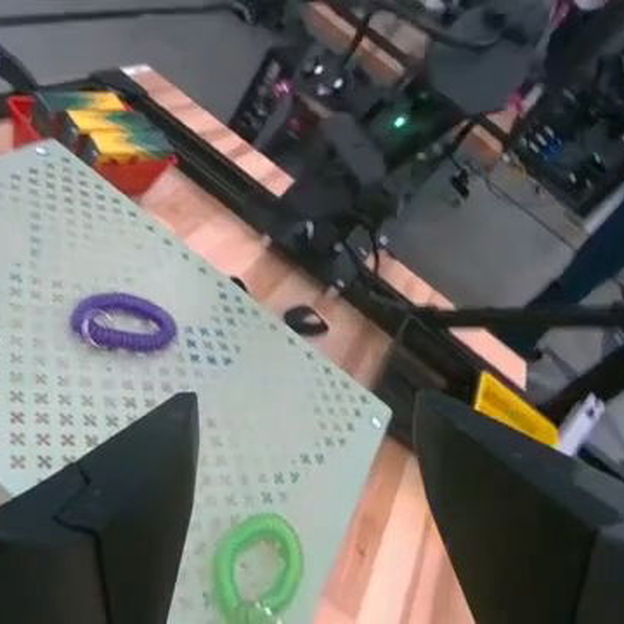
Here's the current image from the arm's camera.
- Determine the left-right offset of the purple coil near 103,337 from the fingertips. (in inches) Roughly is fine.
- 4 inches to the left
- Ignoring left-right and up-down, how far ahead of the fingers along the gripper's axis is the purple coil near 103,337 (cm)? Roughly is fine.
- 19 centimeters
